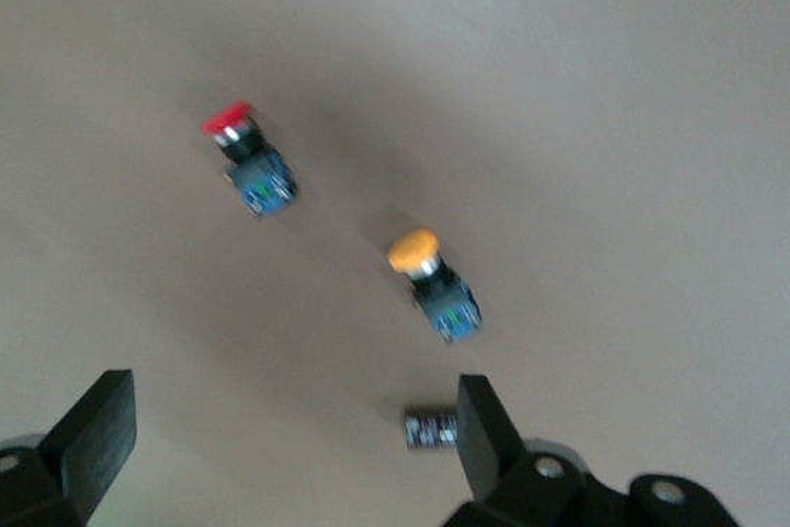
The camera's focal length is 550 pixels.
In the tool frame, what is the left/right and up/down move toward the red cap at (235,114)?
left: 5.9 cm, then up: 8.4 cm
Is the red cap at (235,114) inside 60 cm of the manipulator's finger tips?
yes
